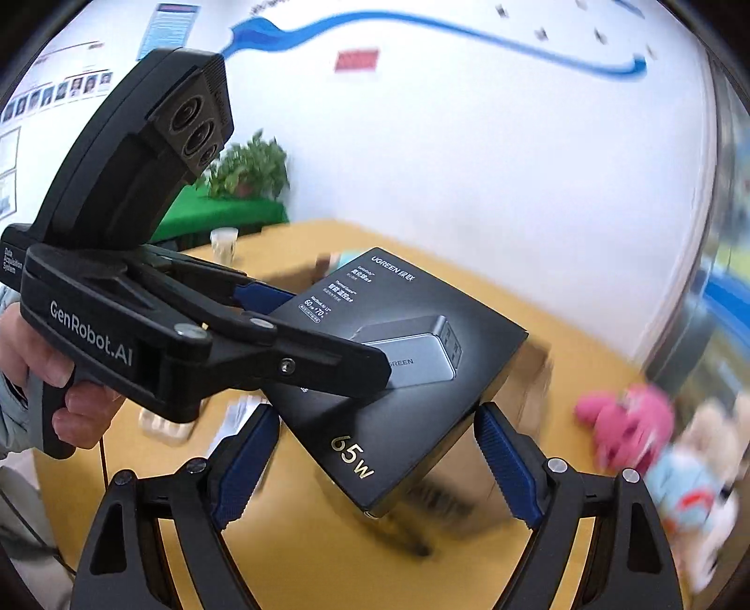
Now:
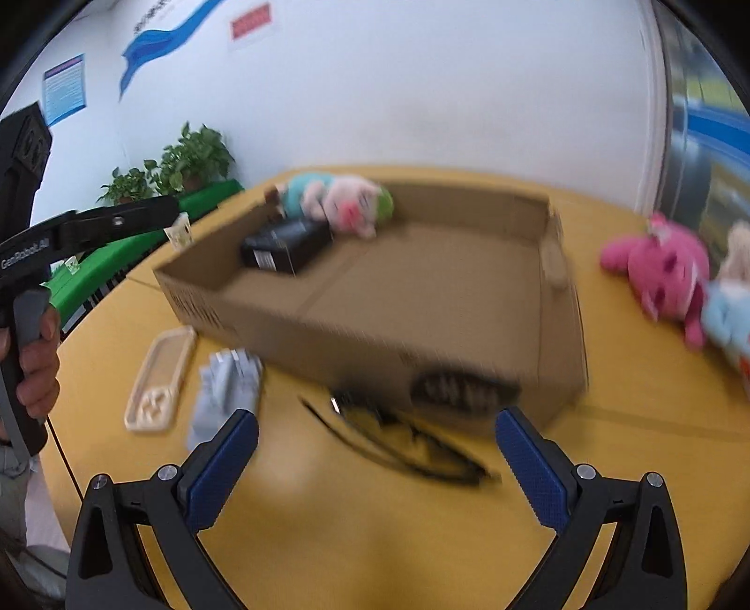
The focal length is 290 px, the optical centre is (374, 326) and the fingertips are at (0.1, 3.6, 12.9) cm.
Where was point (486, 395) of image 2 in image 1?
[450, 506]
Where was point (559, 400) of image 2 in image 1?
[500, 517]
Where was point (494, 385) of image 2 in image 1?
[458, 501]
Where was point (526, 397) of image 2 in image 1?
[476, 512]
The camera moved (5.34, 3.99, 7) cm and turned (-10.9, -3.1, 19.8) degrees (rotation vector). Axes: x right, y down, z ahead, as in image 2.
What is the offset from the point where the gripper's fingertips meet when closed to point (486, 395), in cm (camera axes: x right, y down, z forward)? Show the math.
Same point in image 1: (450, 506)
Lens distortion: too large to triangulate
Depth by eye ≈ 16.2 cm
Right of the camera ≈ 6.7 cm
Down from the camera ≈ 4.1 cm
From the fingertips = (right, down, depth) − fingertips = (6.7, 4.1, 16.2) − (0.1, 3.6, 12.9) = (6.6, 0.5, 3.3) cm
Between the fingers? no
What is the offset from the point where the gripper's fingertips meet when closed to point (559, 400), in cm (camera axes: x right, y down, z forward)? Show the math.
Same point in image 1: (500, 517)
Lens distortion: too large to triangulate
Depth by eye ≈ 14.1 cm
Right of the camera ≈ 10.8 cm
Down from the camera ≈ 4.3 cm
From the fingertips = (right, down, depth) − fingertips = (10.8, 4.3, 14.1) − (0.1, 3.6, 12.9) = (10.7, 0.7, 1.2) cm
Between the fingers? no
